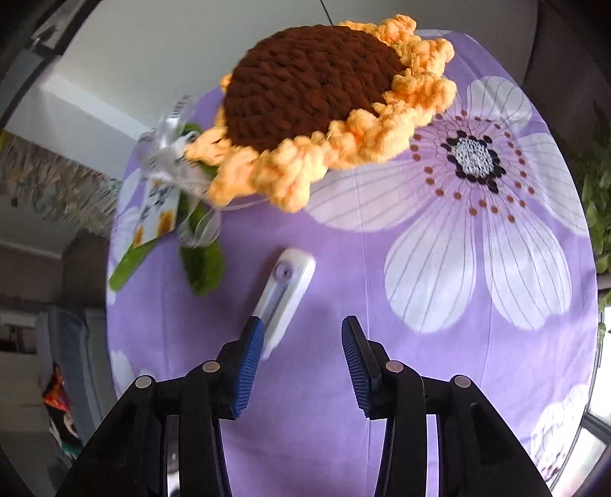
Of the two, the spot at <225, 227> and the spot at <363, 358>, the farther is the spot at <225, 227>.
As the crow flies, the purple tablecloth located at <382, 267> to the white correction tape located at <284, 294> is 2.5 inches.
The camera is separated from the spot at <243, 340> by 3.7 inches.
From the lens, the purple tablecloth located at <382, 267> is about 5.6 inches away.
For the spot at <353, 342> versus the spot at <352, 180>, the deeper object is the spot at <352, 180>.
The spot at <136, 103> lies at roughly 14.9 inches from the camera.
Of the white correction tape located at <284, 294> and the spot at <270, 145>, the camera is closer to the spot at <270, 145>.
